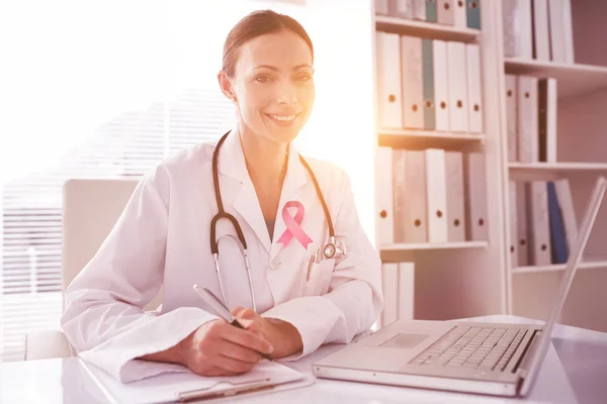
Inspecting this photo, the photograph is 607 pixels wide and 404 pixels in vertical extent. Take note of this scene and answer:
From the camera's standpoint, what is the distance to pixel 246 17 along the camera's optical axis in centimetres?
124

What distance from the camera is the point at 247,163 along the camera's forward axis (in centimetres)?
128

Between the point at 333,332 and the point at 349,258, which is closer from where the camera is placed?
the point at 333,332

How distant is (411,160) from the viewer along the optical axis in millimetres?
1911

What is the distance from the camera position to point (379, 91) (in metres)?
1.88

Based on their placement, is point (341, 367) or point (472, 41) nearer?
point (341, 367)

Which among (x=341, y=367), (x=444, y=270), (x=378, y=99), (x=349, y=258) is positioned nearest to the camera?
(x=341, y=367)

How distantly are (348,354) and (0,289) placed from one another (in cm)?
192

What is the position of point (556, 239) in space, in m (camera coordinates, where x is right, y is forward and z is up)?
(1.02, 2.15, -0.15)

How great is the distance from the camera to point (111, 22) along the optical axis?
2.31 metres

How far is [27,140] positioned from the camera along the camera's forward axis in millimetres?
2180

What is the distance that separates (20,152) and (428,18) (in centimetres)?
169

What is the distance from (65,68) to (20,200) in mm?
580

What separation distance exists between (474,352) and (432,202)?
4.16ft

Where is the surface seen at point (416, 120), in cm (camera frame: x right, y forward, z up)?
(41, 193, 29)

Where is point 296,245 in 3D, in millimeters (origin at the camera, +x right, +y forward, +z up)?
(-14, 1157, -95)

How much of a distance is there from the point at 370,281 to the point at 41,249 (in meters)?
1.65

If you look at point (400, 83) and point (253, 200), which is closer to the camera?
point (253, 200)

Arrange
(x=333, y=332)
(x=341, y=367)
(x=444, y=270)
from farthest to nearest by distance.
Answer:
(x=444, y=270), (x=333, y=332), (x=341, y=367)

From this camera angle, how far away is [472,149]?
2123 mm

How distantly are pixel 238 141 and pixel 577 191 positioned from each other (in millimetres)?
1872

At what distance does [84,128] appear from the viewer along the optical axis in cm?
228

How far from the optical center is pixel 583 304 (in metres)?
2.61
